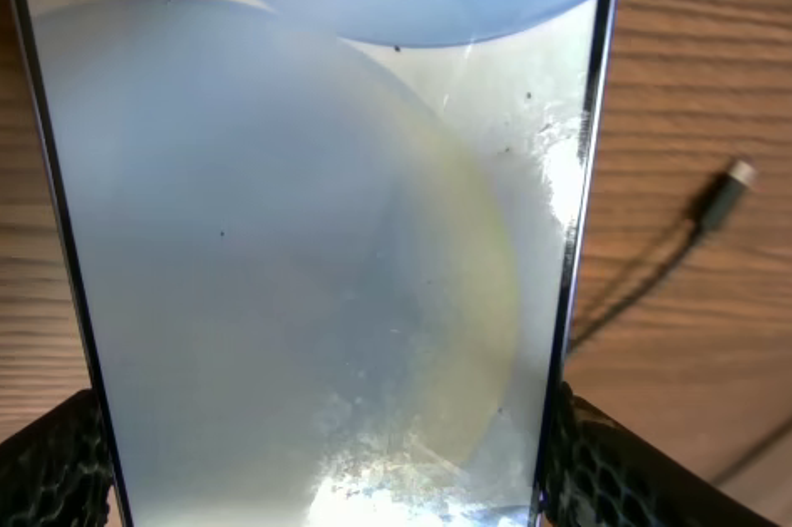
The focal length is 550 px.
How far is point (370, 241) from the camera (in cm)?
7.9
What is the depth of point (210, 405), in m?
0.087
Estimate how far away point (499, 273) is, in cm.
8.1
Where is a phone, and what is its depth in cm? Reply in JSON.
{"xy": [315, 86], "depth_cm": 7.2}
